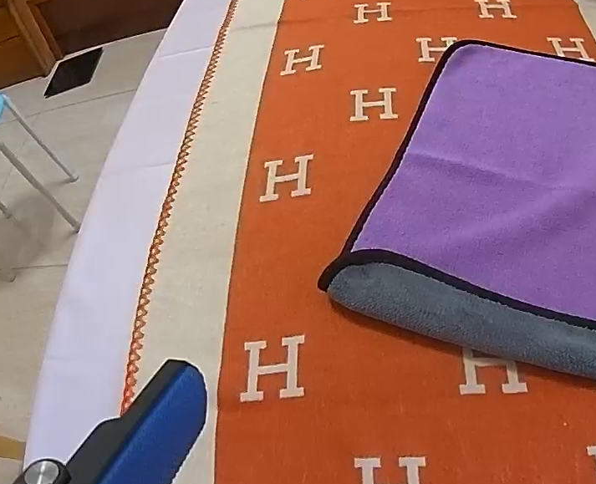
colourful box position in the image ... not visible
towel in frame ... yes
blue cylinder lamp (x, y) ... not in the image
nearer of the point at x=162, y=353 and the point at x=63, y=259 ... the point at x=162, y=353
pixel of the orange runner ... x=333, y=406
